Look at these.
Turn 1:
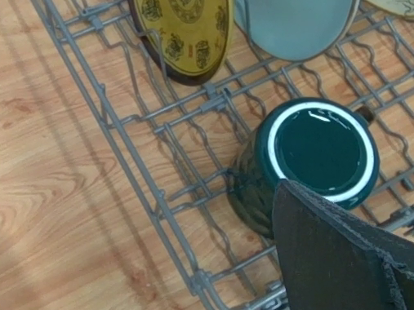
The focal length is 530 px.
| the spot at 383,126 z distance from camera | 0.480 metres. |
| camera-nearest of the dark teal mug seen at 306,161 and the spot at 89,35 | The dark teal mug seen at 306,161. |
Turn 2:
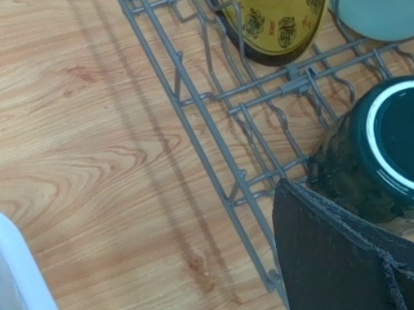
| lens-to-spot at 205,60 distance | 0.438 metres. |
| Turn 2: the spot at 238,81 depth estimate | 0.434 metres. |
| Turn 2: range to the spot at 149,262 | 0.380 metres. |
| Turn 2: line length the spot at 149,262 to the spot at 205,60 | 0.169 metres. |
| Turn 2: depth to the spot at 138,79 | 0.428 metres. |
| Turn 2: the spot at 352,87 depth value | 0.435 metres. |
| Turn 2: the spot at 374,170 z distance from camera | 0.321 metres. |
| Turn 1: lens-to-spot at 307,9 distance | 0.416 metres. |
